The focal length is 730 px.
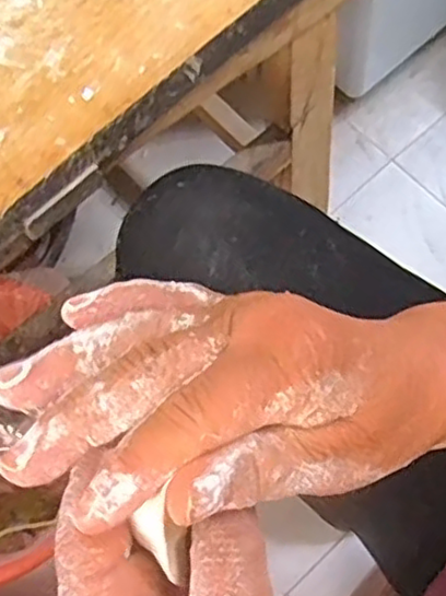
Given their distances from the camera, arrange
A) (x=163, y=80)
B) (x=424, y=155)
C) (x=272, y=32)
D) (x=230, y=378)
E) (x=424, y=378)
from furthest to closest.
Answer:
(x=424, y=155)
(x=272, y=32)
(x=163, y=80)
(x=424, y=378)
(x=230, y=378)

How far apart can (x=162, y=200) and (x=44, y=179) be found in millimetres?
69

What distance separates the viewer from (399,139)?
97.5 centimetres

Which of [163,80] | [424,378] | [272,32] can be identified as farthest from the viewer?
[272,32]

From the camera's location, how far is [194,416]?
213 millimetres

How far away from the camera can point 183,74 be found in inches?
16.90

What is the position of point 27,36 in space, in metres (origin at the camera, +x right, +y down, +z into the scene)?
(-0.108, -0.144, 0.435)

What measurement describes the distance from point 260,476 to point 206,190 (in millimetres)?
247

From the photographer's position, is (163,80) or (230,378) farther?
(163,80)

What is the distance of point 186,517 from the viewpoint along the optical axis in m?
0.20

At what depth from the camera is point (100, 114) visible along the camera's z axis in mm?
411

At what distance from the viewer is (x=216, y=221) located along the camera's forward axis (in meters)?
0.43

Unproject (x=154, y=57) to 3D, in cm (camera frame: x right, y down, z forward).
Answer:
(-3.7, -13.1, 42.2)

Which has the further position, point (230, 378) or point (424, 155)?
point (424, 155)

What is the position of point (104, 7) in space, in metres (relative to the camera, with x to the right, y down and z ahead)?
(-0.066, -0.162, 0.437)

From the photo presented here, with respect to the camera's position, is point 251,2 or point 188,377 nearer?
point 188,377

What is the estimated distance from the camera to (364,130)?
3.195ft

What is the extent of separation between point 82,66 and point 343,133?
59.8cm

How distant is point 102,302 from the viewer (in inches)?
10.51

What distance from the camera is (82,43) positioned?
42.9 centimetres

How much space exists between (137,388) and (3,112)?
0.25m

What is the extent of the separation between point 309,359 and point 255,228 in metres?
0.21
